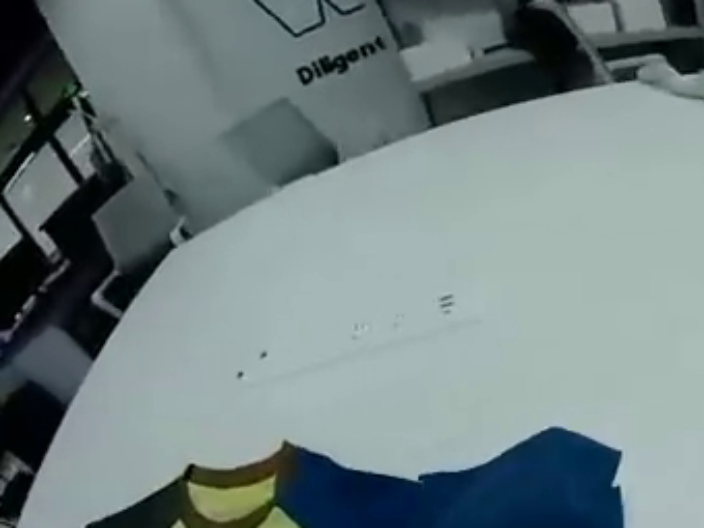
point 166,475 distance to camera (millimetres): 370
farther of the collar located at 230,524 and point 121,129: point 121,129
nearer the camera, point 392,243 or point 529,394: point 529,394
